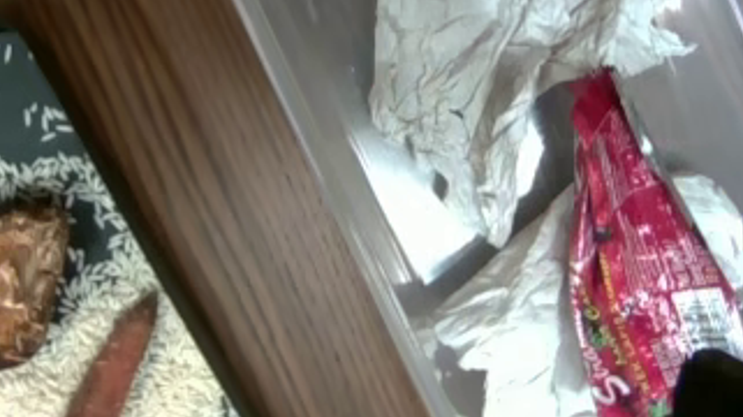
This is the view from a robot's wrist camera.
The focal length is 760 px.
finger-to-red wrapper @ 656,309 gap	21.9 cm.
